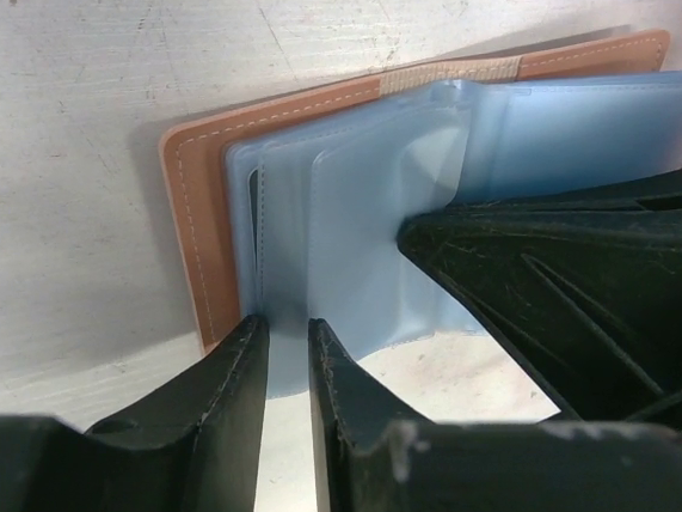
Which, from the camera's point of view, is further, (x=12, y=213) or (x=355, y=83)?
(x=355, y=83)

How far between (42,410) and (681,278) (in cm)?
16.8

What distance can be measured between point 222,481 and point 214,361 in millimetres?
33

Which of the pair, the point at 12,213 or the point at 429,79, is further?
the point at 429,79

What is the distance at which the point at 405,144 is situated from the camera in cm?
14.2

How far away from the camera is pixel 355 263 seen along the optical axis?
15.7 cm

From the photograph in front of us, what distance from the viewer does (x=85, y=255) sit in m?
0.12

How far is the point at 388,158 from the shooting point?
0.14 m

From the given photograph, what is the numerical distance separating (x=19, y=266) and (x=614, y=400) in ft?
0.51

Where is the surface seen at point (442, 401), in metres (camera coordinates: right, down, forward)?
(0.050, 0.072, 0.257)

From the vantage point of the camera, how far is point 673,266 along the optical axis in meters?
0.13

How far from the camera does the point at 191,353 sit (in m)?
0.15

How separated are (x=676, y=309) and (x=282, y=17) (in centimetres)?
11.7

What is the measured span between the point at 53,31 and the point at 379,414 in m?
0.09

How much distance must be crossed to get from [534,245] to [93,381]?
0.13 metres

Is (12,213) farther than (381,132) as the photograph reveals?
No

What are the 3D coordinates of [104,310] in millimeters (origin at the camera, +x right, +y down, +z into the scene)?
(-62, 14, 130)

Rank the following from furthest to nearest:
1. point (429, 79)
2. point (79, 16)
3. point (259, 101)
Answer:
1. point (429, 79)
2. point (259, 101)
3. point (79, 16)

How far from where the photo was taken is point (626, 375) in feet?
0.46

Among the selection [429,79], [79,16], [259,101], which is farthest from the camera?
[429,79]

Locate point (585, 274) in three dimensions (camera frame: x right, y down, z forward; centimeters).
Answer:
(6.4, 0.5, 14.0)

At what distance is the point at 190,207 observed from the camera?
0.12 m

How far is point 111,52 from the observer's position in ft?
0.33
